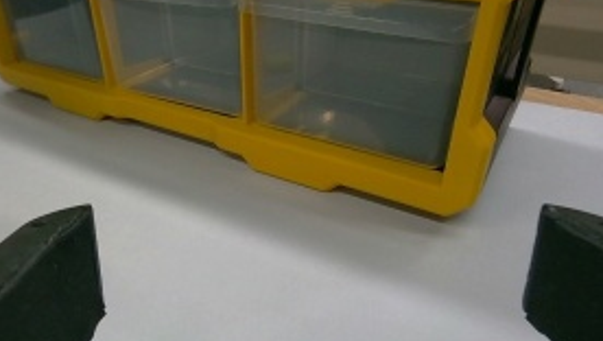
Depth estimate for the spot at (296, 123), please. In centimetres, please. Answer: 27.6 cm
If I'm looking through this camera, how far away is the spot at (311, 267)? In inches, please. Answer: 8.5 in
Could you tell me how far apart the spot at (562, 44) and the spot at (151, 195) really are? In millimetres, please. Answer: 1266 mm
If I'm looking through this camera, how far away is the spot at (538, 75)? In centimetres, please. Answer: 129.4 cm
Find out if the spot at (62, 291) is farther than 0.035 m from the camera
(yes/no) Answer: yes
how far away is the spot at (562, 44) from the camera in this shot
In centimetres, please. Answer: 124.2 cm
